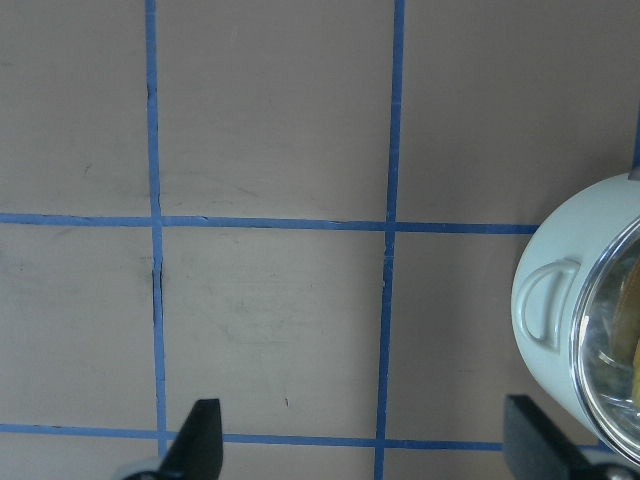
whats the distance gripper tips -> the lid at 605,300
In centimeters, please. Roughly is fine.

It measures 27 centimeters.

